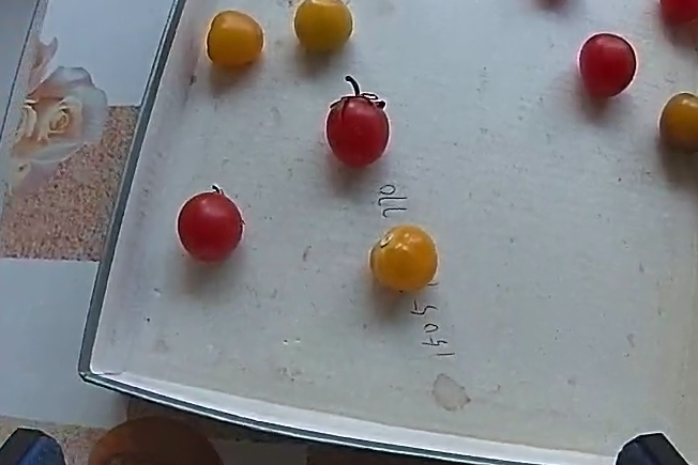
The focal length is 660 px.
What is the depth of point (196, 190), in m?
0.239
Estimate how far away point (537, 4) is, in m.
0.247
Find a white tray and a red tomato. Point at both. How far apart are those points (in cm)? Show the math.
White tray: at (576, 323), depth ≈ 22.1 cm
Red tomato: at (357, 129), depth ≈ 22.0 cm
Difference across the image ≈ 10.2 cm
Depth difference = 22.1 - 22.0 = 0.1 cm
Straight-line distance = √(difference across the image² + depth difference²) = √(10.2² + 0.1²) = 10.2 cm
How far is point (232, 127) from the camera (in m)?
0.243
